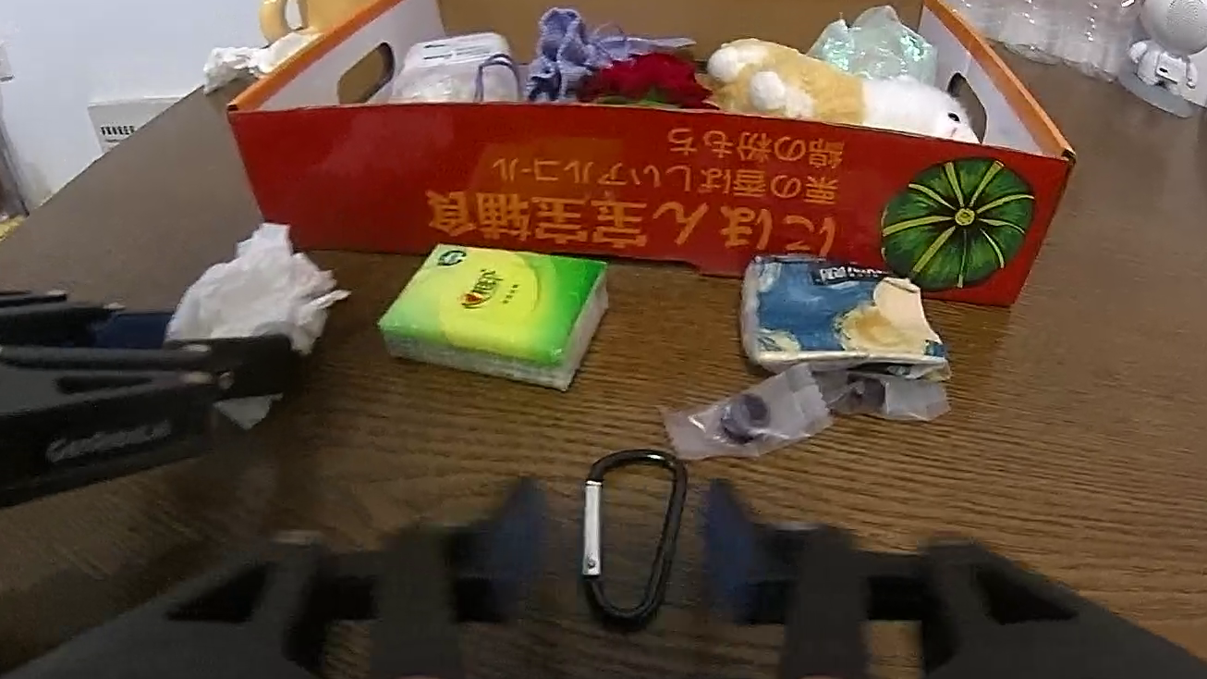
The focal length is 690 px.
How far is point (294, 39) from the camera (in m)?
0.480
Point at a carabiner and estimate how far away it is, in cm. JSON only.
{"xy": [618, 617], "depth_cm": 16.2}
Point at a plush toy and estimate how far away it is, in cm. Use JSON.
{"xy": [757, 79], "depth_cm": 27.9}
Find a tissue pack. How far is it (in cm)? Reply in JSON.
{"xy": [520, 316], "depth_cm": 21.9}
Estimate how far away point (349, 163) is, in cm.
25.0
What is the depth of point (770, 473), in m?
0.198
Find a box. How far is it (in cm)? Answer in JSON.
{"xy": [701, 187], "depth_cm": 23.7}
